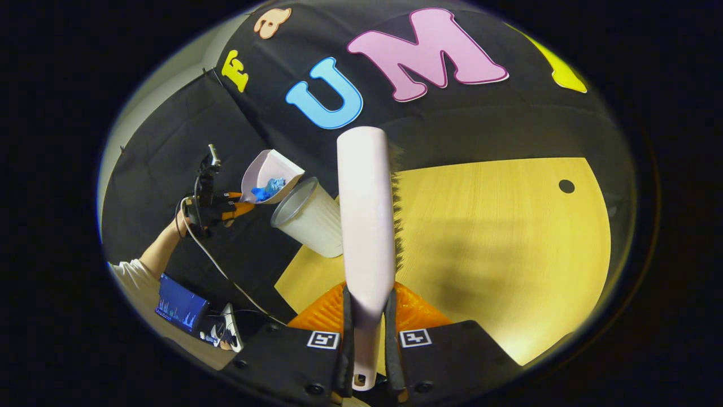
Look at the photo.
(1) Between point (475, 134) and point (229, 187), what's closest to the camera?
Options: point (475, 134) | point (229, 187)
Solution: point (475, 134)
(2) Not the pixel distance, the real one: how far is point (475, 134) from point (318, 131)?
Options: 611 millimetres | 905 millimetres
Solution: 611 millimetres
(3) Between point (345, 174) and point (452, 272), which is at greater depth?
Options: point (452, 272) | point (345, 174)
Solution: point (452, 272)
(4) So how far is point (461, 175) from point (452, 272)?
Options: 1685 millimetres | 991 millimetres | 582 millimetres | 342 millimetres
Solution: 342 millimetres
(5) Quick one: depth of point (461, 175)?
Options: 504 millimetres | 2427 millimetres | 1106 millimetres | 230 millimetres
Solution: 504 millimetres
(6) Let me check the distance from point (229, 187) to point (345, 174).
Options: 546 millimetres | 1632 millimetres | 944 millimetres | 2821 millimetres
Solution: 944 millimetres
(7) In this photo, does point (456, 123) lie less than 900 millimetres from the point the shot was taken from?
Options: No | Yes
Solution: Yes
